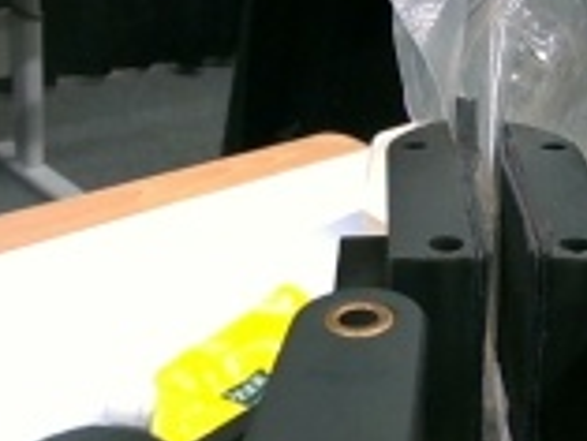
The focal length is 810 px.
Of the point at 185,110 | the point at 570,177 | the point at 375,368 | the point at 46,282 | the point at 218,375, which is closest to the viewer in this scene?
the point at 375,368

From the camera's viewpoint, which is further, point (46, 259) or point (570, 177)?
point (46, 259)

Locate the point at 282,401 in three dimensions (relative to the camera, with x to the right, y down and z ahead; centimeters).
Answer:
(-0.1, 1.5, 6.6)

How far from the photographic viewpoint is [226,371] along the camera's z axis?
0.430 metres

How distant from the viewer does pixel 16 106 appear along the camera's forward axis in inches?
77.91

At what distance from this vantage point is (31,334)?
456 mm

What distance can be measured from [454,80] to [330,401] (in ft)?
0.219

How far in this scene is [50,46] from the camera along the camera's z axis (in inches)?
98.42

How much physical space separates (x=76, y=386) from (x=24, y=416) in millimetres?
30

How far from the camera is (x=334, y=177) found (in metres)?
0.689

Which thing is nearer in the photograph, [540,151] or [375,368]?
[375,368]

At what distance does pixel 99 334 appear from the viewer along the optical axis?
0.462 metres

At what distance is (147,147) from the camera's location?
2269 mm

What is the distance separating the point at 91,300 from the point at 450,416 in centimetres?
42.1

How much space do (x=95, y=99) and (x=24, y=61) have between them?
62.4 centimetres

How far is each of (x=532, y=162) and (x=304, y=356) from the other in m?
0.045

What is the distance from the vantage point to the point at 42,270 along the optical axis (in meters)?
0.511

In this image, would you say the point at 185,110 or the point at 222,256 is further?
the point at 185,110

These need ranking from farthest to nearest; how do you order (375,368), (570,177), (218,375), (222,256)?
(222,256)
(218,375)
(570,177)
(375,368)

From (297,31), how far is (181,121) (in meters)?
0.931

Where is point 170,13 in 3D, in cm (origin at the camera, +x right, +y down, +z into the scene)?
(-38.1, -66.4, 270.4)

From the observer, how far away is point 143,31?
267.9 centimetres

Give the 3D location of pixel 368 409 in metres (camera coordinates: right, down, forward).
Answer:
(0.006, 0.015, 0.064)
